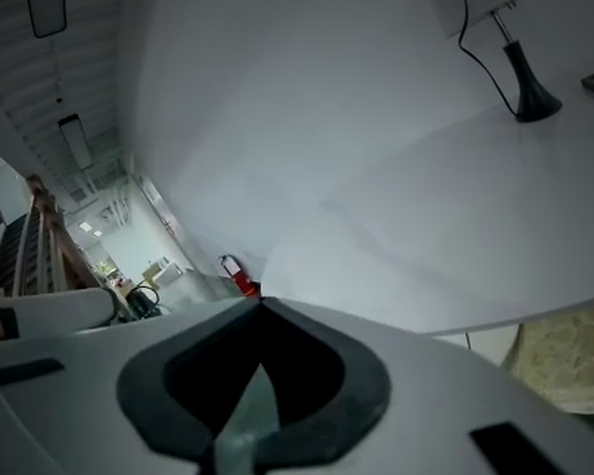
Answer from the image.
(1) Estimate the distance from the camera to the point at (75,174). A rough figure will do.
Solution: 237 centimetres.
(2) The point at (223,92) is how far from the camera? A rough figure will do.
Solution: 87 centimetres.
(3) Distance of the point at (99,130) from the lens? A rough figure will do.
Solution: 206 centimetres.
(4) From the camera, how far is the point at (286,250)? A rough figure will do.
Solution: 52 centimetres.
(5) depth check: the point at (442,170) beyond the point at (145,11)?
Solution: No.
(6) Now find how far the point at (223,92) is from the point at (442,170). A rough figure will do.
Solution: 98 centimetres.
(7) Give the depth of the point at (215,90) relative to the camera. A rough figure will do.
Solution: 89 centimetres.
